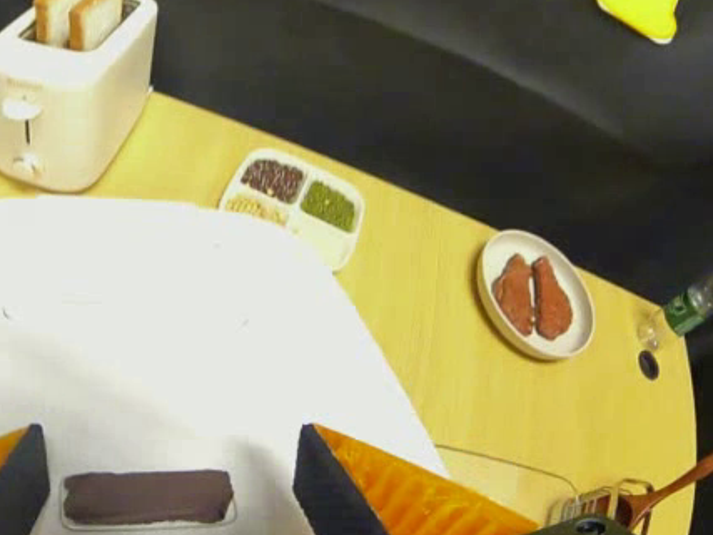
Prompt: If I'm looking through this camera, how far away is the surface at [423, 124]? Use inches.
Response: 27.7 inches

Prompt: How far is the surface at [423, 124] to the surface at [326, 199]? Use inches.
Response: 8.7 inches

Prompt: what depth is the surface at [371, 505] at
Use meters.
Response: 0.119 meters

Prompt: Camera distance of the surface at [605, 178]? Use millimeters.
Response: 769 millimeters

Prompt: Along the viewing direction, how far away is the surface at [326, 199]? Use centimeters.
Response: 58.1 centimeters

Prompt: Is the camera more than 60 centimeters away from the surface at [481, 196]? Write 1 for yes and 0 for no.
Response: 1

